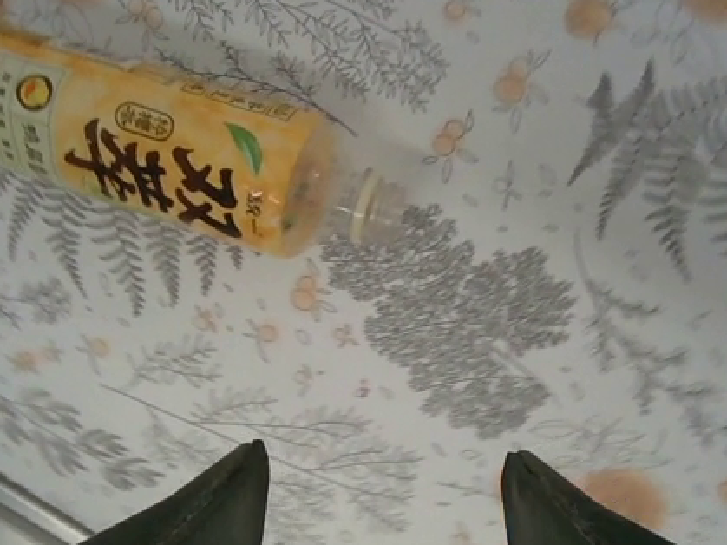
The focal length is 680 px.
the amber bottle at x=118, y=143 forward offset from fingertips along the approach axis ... 15.8 centimetres
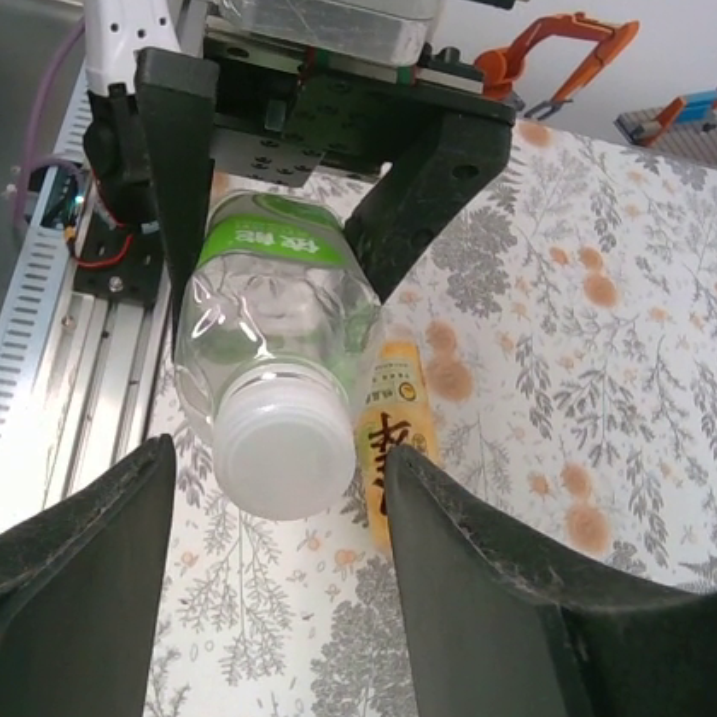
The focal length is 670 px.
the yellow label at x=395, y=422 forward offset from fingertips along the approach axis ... 21.9 centimetres
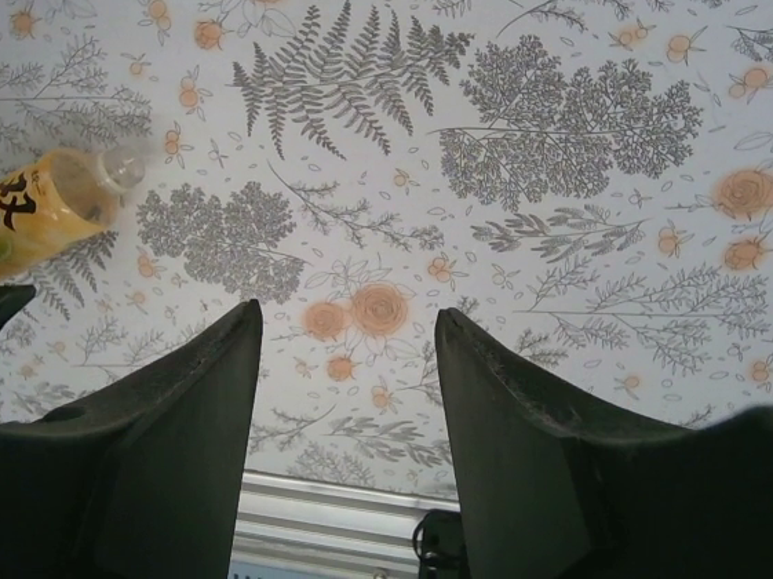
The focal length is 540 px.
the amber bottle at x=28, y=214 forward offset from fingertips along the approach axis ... 15.6 centimetres
